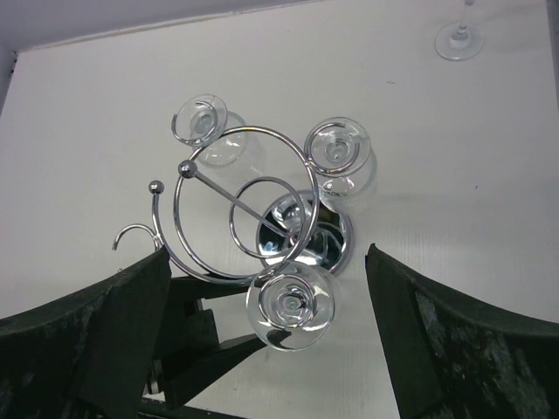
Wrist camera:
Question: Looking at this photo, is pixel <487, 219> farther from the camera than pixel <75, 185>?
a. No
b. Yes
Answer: a

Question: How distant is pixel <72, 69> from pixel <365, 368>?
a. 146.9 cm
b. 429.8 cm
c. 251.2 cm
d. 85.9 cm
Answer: d

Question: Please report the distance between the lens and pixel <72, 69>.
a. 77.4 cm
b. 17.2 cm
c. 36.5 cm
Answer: a

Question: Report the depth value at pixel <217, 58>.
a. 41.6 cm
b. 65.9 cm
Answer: b

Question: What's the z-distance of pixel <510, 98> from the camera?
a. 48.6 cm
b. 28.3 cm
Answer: a

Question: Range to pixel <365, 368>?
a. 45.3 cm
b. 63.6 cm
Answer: a

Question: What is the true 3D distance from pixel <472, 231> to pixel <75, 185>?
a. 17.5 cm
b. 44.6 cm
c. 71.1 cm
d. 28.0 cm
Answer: c

